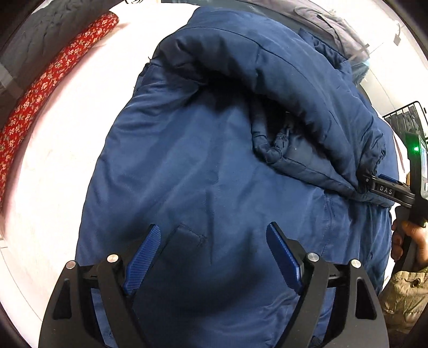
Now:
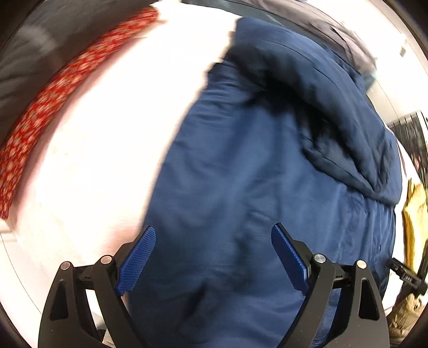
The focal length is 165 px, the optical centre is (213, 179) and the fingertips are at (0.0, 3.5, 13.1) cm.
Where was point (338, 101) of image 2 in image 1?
[299, 87]
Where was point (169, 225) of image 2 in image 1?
[96, 241]
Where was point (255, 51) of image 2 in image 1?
[174, 42]
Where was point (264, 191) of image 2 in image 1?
[192, 205]
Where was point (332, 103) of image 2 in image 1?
[289, 90]
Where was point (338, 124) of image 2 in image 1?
[301, 116]
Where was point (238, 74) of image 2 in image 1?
[164, 72]
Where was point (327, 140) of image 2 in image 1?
[289, 136]
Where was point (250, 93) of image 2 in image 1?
[184, 91]
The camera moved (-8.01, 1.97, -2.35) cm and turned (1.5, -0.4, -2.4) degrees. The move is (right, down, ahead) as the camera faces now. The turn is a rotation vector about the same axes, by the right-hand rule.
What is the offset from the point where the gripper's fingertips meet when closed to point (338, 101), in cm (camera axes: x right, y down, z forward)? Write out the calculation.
Same point in image 1: (299, 87)
Lens distortion: too large to triangulate
Depth by eye ≈ 14.5 cm
Right of the camera ≈ 15.8 cm
Down from the camera ≈ -9.9 cm
From the fingertips = (right, down, depth) - fingertips = (15.8, -9.9, 14.5) - (0.0, 3.5, 13.1) = (15.8, -13.4, 1.4) cm
Between the fingers? no
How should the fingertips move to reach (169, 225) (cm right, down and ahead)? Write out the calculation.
Same point in image 1: (96, 241)
Lens distortion: too large to triangulate
Depth by eye ≈ 14.8 cm
Right of the camera ≈ -4.2 cm
Down from the camera ≈ 4.3 cm
From the fingertips = (right, down, depth) - fingertips = (-4.2, 4.3, 14.8) - (0.0, 3.5, 13.1) = (-4.2, 0.8, 1.7) cm
Between the fingers? no
